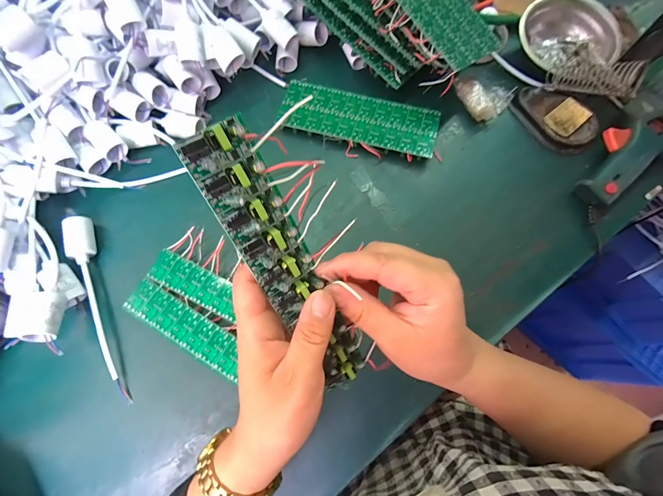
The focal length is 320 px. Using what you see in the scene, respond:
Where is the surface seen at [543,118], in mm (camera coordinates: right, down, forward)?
(269, -165, 404)

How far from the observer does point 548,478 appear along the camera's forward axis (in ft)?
0.61

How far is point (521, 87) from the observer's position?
441mm

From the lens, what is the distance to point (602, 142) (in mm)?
391

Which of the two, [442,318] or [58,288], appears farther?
[58,288]

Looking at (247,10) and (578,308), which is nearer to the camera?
(247,10)

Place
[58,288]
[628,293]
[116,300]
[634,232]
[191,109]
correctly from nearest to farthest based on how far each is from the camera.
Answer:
[58,288], [116,300], [191,109], [634,232], [628,293]

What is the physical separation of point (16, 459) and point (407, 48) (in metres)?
0.61

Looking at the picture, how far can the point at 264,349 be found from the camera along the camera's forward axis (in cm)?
18.7

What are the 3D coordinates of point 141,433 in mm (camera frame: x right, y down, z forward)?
(-196, 192, 327)

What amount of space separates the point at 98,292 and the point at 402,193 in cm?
37.1

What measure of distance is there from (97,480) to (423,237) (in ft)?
1.38

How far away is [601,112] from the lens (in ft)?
1.32

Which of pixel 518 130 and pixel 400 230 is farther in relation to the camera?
pixel 518 130

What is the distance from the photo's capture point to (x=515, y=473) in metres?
0.19

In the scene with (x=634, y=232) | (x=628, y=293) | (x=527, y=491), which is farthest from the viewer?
(x=628, y=293)

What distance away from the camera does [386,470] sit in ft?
1.03

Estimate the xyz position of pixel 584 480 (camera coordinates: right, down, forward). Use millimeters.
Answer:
(149, 137, 187)

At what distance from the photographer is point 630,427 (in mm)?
255

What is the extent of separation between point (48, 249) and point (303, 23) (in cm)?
41.8

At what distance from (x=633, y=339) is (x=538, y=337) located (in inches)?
11.95

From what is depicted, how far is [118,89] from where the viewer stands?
14.88 inches

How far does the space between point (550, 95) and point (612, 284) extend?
1.904ft
